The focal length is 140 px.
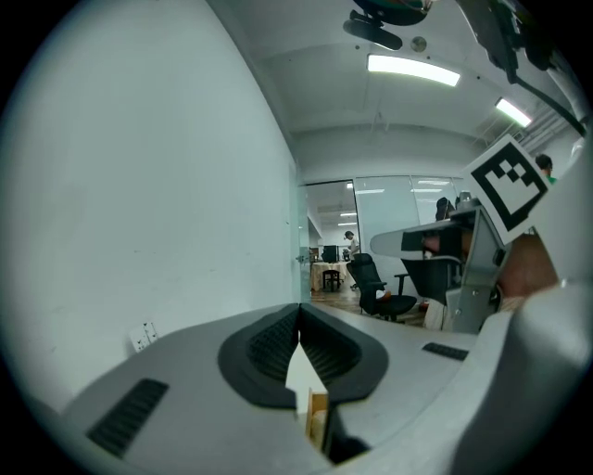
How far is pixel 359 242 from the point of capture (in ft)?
6.507

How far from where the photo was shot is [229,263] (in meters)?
0.587

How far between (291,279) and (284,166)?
1.254 metres

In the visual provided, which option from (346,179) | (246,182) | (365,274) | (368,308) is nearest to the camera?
(246,182)

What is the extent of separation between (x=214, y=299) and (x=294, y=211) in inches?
48.54

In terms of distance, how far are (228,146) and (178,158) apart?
1.029 feet

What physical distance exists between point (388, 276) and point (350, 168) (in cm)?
181.9

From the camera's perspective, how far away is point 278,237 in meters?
1.182

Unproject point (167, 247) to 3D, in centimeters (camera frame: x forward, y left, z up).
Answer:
(31.8, 37.3, -3.1)

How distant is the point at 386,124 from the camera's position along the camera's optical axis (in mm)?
1757

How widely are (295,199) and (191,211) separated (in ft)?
4.115

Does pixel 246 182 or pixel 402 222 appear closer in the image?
pixel 246 182

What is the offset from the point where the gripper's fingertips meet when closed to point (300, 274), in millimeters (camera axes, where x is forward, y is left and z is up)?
(1323, -46, -344)

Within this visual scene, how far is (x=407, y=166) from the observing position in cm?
187.2

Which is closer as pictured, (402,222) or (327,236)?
(402,222)

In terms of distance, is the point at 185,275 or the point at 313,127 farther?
the point at 313,127

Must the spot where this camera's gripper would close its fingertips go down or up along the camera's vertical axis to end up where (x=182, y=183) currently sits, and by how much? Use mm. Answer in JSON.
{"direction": "up", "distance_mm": 230}

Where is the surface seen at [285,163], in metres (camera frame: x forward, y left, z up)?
(1.511, 0.113, 0.854)

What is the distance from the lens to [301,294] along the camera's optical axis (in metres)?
1.418

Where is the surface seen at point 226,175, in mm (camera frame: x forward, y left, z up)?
(584, 325, 287)

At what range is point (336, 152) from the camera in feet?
7.162

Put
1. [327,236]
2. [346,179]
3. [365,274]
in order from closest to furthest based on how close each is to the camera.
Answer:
[365,274] → [346,179] → [327,236]

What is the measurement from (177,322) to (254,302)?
0.475 metres

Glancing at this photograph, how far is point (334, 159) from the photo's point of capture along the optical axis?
86.40 inches

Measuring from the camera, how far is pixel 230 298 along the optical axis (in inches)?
22.05

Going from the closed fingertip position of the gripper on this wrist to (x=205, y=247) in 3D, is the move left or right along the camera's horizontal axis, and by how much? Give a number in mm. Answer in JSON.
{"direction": "left", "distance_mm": 344}

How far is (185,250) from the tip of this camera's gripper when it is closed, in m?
0.455
